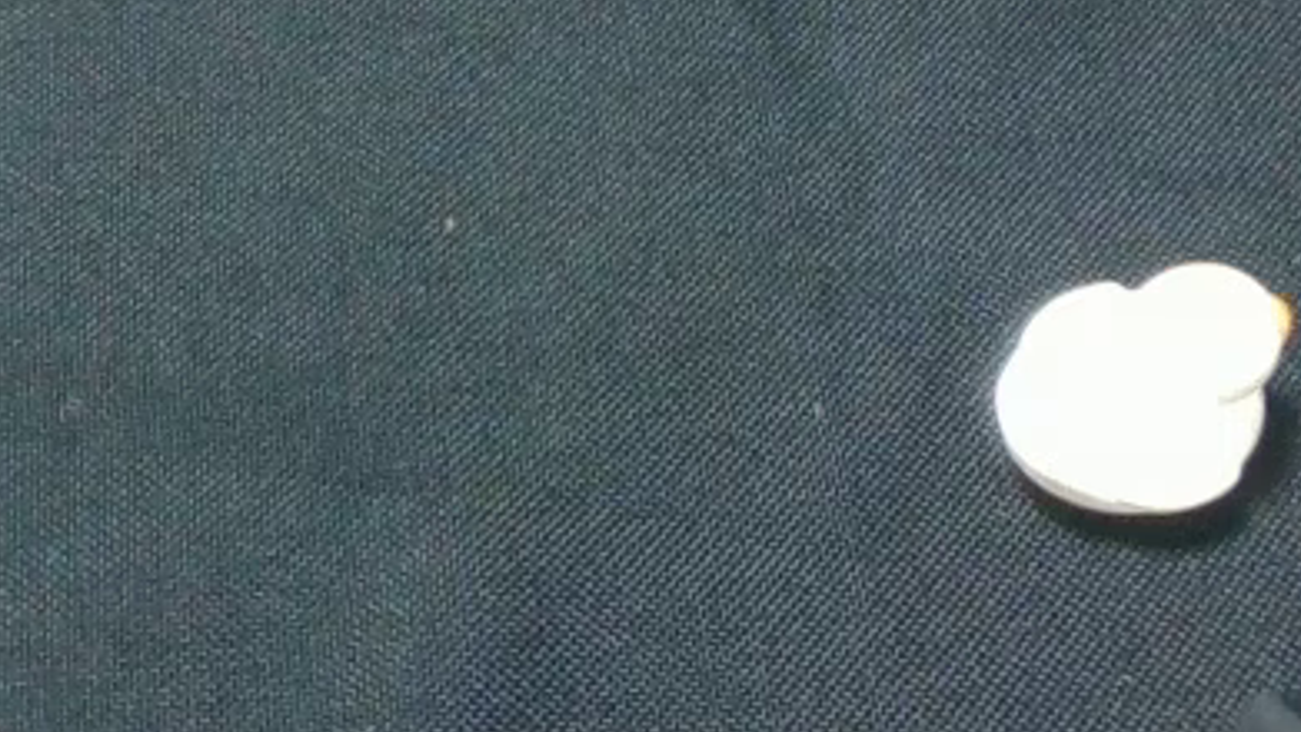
1. Would the white duck toy at pixel <1129, 387> go between two walls 2 cm apart? True or false?
False.
